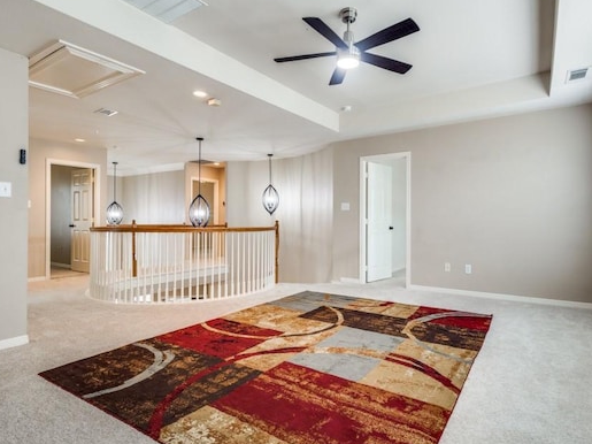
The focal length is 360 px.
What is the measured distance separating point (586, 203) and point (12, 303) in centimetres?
612

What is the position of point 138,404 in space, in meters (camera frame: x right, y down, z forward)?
(-0.91, 1.06, 2.17)

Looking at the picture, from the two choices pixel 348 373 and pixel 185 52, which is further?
pixel 185 52

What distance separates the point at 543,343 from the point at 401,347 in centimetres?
129

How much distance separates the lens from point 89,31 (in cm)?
281

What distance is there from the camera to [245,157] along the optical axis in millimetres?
9068

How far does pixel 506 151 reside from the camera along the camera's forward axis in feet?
15.3

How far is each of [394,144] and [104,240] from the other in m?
4.52

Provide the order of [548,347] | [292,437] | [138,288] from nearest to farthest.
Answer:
[292,437]
[548,347]
[138,288]

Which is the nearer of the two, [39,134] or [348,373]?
[348,373]

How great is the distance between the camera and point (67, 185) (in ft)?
28.3

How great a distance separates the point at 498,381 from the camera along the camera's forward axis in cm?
236

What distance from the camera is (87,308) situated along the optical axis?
14.9ft

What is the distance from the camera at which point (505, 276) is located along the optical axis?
4.68 metres

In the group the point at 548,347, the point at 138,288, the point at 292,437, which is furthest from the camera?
the point at 138,288

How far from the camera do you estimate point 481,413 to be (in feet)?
6.49

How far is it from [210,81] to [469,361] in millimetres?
3526

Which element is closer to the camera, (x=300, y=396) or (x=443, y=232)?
(x=300, y=396)

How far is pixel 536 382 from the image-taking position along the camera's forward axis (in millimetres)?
2321

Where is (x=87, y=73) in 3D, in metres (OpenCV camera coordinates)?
(-2.03, -1.47, 3.65)

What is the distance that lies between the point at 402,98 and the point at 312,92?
1291mm

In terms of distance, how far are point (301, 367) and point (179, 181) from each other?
919 cm

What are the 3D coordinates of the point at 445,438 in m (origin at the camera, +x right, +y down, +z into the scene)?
(0.76, 1.09, 1.77)
